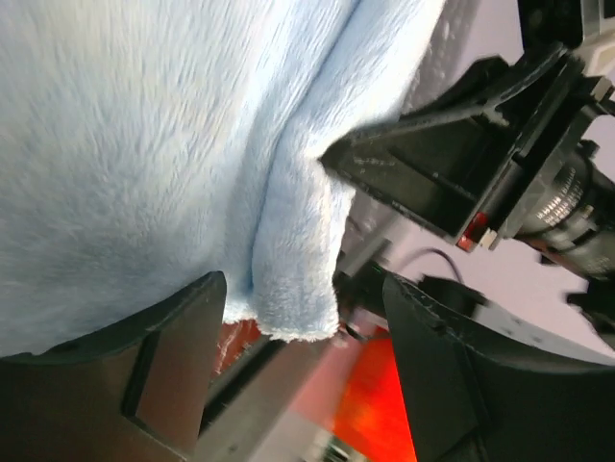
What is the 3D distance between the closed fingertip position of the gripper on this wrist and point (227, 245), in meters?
0.040

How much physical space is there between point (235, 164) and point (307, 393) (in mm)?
409

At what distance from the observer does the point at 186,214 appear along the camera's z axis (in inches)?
5.20

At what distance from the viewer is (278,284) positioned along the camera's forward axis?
0.571ft

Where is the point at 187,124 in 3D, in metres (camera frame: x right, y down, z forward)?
(-0.038, -0.035, 0.118)

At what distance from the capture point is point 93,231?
4.13 inches

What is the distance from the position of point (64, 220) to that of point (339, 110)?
0.362 ft

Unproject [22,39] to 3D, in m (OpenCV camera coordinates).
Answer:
(-0.060, -0.041, 0.077)

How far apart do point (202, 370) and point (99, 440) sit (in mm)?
51

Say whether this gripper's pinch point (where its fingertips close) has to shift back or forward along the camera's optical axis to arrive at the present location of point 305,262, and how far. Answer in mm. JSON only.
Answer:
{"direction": "forward", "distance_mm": 22}

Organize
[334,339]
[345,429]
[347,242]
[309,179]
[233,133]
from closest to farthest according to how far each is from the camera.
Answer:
[233,133], [309,179], [347,242], [334,339], [345,429]

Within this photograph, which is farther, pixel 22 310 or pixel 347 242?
pixel 347 242

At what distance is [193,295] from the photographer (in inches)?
4.31

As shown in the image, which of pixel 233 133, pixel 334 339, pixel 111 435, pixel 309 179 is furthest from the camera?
pixel 334 339

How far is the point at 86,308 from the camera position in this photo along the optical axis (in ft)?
0.380

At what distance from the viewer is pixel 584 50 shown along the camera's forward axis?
18.7 cm

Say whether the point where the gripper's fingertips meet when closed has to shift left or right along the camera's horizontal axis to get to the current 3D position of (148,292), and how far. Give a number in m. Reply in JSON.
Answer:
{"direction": "left", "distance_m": 0.056}

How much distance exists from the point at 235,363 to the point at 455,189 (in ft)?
0.610

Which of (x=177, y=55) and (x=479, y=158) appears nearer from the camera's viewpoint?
(x=177, y=55)

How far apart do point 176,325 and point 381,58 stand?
13.4cm

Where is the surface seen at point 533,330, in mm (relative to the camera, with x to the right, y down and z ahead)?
(255, 109, 421)

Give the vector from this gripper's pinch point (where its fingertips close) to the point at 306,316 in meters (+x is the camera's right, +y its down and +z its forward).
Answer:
(0.001, 0.019, 0.029)

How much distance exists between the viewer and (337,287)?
16.32 inches

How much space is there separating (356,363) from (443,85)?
1.661 feet

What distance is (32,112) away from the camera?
8.4 centimetres

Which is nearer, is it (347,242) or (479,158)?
(479,158)

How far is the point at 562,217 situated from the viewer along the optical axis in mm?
198
